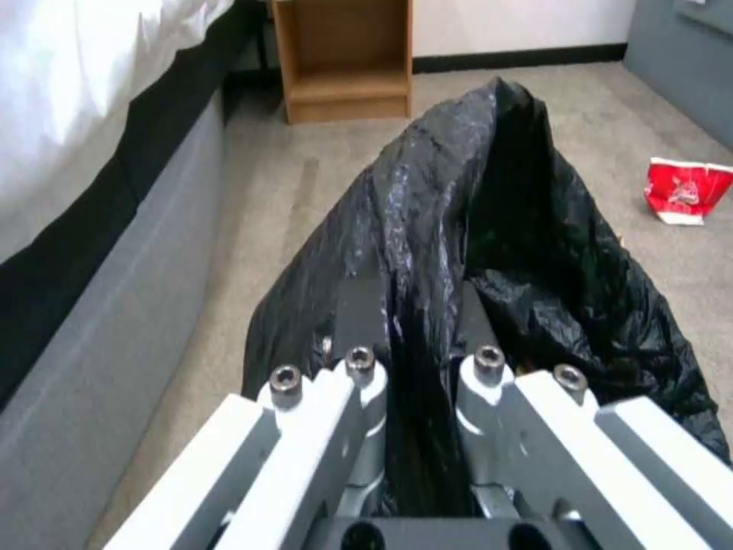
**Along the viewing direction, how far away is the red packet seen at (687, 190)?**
75.4 cm from the camera.

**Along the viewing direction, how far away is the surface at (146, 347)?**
52.5 cm from the camera.

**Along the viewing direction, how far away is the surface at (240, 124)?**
120.7 cm from the camera.

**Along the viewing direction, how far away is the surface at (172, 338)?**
58.6 cm from the camera.

